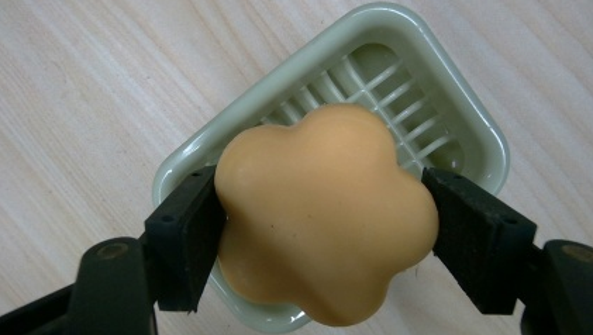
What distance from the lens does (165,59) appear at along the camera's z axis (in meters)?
0.145

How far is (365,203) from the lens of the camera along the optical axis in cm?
7.5

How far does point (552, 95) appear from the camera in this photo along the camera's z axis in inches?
5.33

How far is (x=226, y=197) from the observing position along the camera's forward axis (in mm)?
81

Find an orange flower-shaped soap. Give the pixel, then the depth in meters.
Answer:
(307,182), 0.075 meters

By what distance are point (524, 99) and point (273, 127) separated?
122 millimetres

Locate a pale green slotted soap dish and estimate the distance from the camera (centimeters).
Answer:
[390,41], 11.4 centimeters

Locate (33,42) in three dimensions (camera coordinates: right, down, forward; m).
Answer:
(-0.128, -0.061, 0.148)

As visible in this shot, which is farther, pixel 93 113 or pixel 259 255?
pixel 93 113

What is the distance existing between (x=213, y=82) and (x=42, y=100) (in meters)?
0.087

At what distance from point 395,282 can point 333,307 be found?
0.270 feet

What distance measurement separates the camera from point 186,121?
147mm

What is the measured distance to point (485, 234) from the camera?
0.226 feet

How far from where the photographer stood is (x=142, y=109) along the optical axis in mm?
148

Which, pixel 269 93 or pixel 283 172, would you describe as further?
pixel 269 93

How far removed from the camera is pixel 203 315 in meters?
0.158

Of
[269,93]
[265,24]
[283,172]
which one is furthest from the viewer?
[265,24]

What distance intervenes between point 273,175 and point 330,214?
17mm

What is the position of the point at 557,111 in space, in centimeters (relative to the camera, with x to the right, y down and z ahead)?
(11.6, -2.5, 13.6)
